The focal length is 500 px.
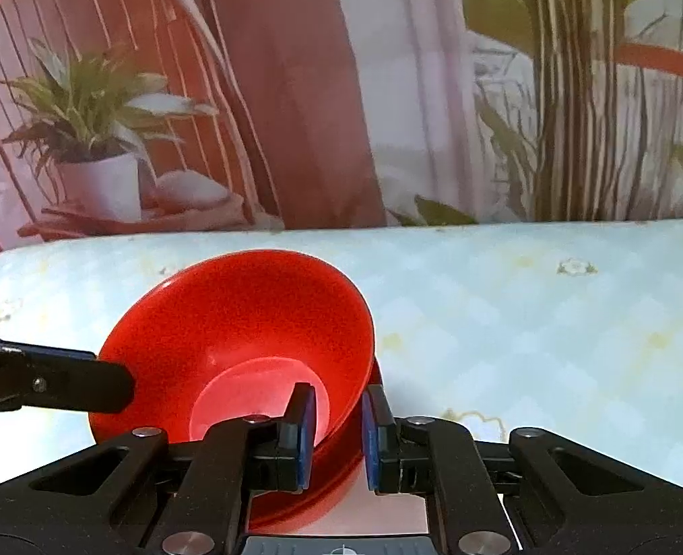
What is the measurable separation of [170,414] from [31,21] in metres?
0.50

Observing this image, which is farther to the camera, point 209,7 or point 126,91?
point 126,91

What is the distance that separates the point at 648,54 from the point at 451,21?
15.5 centimetres

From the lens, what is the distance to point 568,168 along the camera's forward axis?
38.8cm

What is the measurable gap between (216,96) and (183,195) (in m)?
0.14

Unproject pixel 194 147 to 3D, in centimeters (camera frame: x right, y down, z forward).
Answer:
(-15.1, -13.4, 49.3)

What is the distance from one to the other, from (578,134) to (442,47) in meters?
0.13

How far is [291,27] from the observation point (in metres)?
0.38

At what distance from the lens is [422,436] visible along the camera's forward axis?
94mm

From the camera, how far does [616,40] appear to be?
303 mm

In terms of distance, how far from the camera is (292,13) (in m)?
0.37

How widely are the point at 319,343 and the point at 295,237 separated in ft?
0.80

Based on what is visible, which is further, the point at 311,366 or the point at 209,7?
the point at 209,7

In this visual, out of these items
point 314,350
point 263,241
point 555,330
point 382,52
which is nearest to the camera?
point 314,350

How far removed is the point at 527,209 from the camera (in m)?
0.43

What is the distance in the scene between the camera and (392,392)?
268 mm

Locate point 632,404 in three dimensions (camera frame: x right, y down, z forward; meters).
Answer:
(0.148, 0.064, 0.220)

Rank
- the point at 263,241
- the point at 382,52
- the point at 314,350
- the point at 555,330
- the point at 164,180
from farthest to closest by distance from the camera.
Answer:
the point at 164,180
the point at 263,241
the point at 382,52
the point at 555,330
the point at 314,350

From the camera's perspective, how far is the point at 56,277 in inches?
17.94

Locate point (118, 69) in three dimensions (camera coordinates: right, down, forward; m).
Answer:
(-0.228, -0.213, 0.448)

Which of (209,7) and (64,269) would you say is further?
(64,269)

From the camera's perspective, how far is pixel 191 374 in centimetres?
20.5

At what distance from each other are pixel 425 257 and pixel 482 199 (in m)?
0.12
